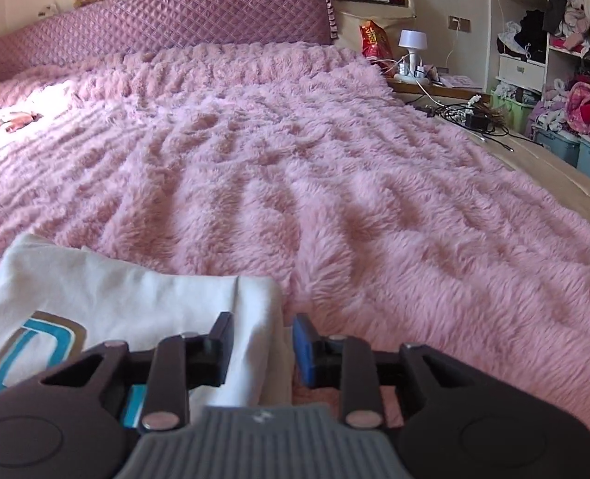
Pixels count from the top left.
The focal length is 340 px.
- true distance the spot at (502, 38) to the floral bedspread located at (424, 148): no floral bedspread in this image
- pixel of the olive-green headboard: not in view
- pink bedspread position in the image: (313, 186)
